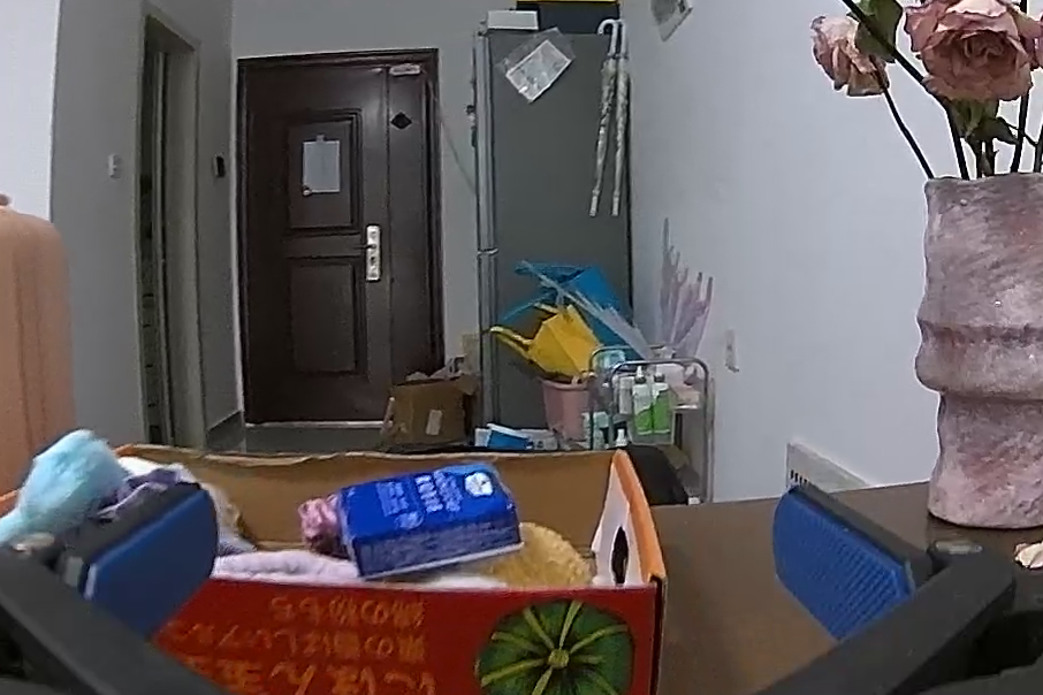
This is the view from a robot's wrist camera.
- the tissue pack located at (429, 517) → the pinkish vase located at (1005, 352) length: 0.382 m
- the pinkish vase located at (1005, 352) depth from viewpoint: 0.484 m
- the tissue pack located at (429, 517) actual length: 0.078 m
